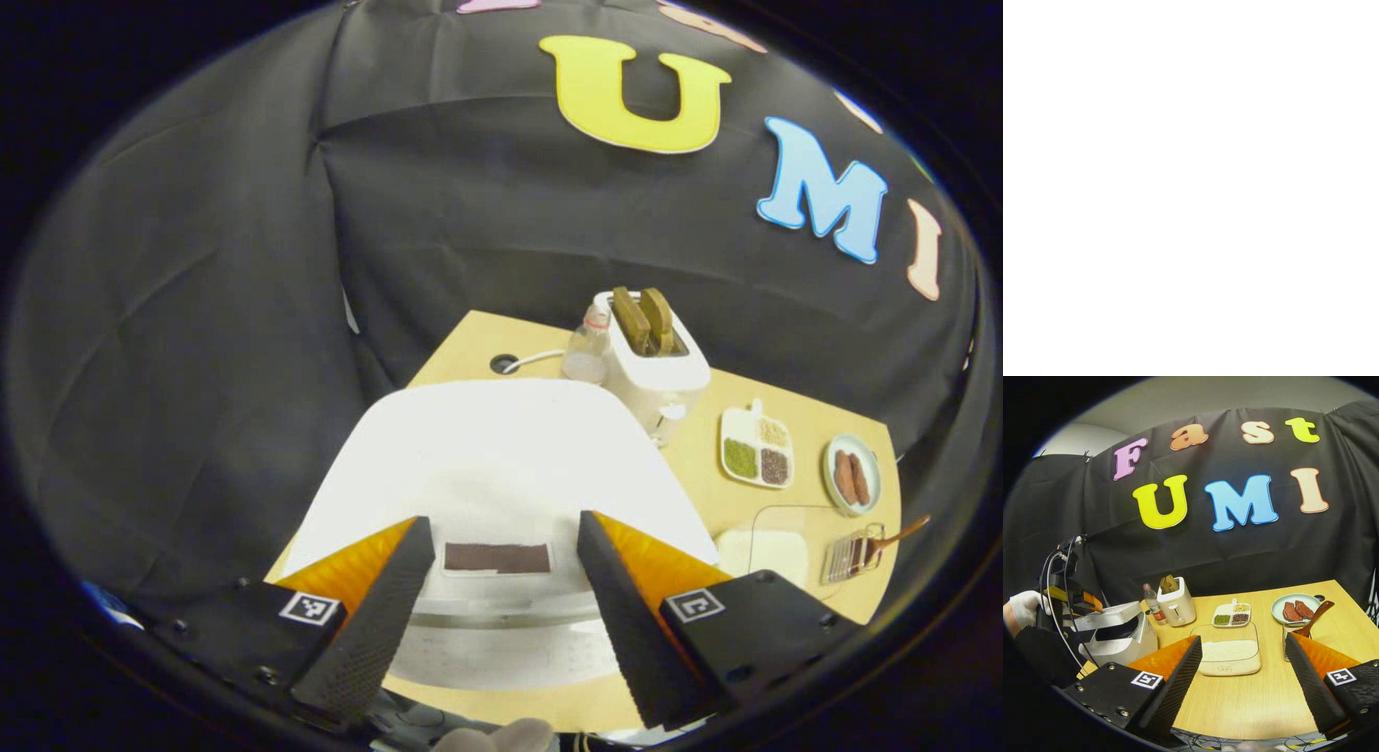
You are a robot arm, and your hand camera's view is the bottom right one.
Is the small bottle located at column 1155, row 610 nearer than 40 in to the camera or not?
Yep.
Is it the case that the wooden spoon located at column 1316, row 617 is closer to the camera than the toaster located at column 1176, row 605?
Yep.
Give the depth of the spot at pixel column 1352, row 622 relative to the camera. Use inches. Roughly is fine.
Approximately 13 in.
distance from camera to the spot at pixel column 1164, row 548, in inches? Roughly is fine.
Approximately 36 in.
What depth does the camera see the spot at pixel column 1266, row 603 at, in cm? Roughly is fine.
Approximately 66 cm.
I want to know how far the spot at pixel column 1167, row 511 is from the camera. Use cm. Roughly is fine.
Approximately 85 cm.
